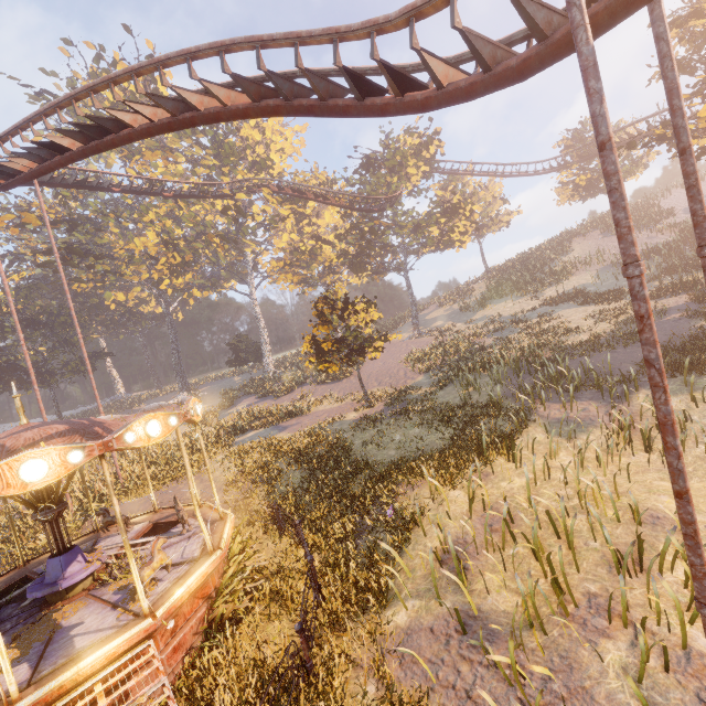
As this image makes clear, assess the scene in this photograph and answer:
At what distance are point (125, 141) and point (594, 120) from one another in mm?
12214

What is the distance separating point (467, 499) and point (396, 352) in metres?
24.6

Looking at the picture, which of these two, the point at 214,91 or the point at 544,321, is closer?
the point at 214,91

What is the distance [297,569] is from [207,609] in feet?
8.68

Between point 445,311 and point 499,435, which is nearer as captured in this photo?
point 499,435

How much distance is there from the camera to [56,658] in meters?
6.57

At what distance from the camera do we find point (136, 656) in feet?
22.5

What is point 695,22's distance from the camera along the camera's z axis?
53.7 ft

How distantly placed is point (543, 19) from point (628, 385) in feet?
41.7

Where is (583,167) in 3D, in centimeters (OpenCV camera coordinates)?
(2680, -2165, 4112)

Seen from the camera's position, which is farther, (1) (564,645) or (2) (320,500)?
(2) (320,500)

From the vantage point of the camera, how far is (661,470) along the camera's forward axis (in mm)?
9672

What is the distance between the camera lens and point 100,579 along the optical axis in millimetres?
9117

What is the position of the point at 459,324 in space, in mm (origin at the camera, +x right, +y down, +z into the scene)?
(10545, -2787, 34969)

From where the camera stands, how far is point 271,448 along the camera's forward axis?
57.5 ft

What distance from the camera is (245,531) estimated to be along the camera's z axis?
41.7 feet

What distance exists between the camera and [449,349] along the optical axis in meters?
26.2

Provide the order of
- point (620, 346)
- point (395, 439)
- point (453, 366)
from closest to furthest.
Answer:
point (395, 439)
point (620, 346)
point (453, 366)

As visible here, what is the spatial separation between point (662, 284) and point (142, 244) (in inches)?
1785

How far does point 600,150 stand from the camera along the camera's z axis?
389 centimetres

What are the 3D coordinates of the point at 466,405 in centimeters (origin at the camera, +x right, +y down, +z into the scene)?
(522, 242, 1628)

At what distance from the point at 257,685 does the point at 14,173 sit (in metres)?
19.9

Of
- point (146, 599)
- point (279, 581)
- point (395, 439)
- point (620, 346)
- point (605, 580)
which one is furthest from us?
point (620, 346)
